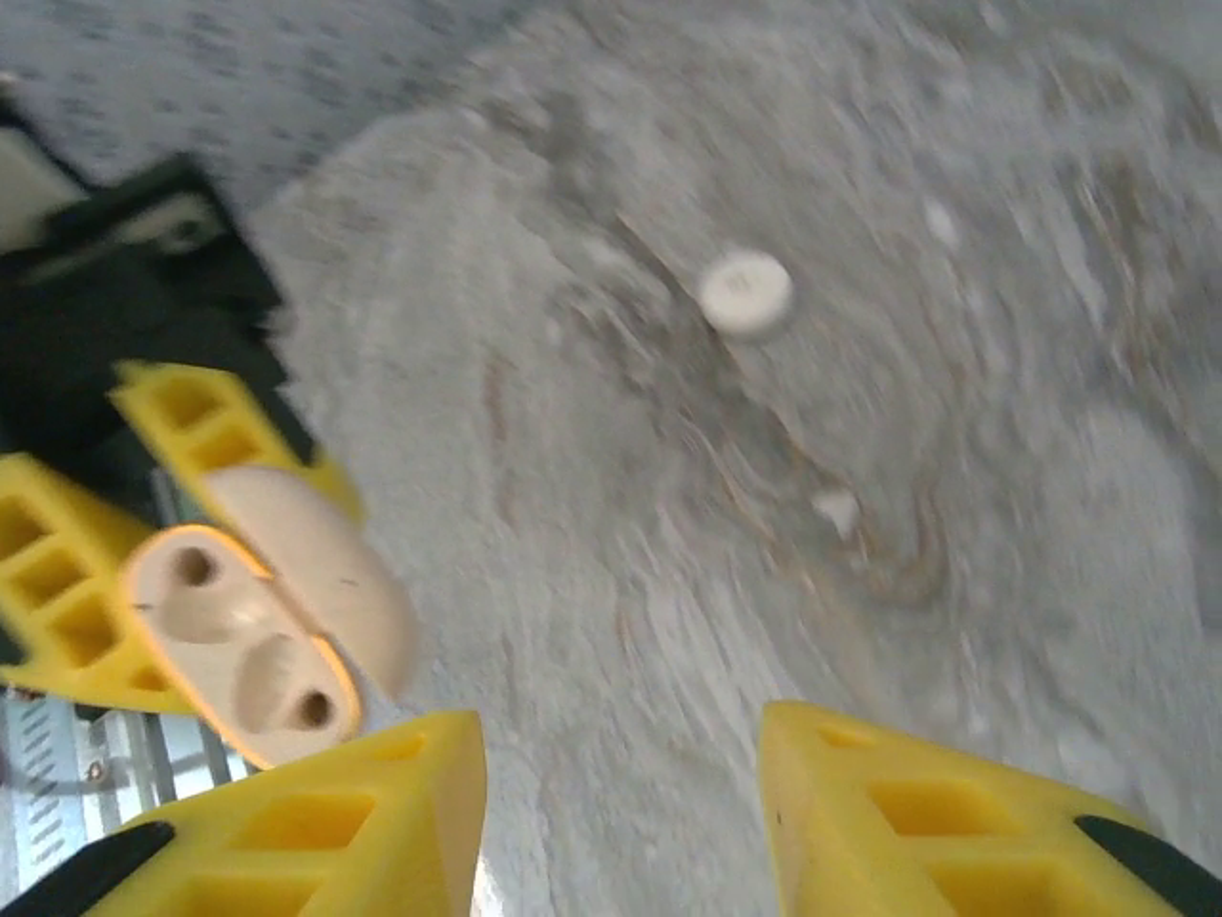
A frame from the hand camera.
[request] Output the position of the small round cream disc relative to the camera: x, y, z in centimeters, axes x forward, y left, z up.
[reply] (39.6, -7.2, 9.2)
